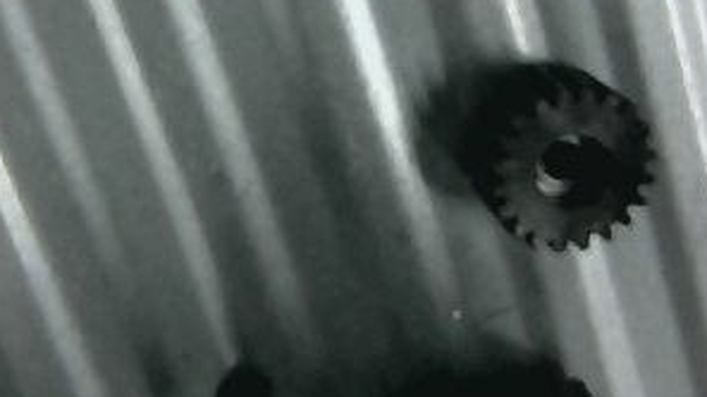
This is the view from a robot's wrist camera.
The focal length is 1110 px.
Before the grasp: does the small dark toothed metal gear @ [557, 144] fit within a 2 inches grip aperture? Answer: yes
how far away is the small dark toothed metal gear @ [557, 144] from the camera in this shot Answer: 5.4 inches
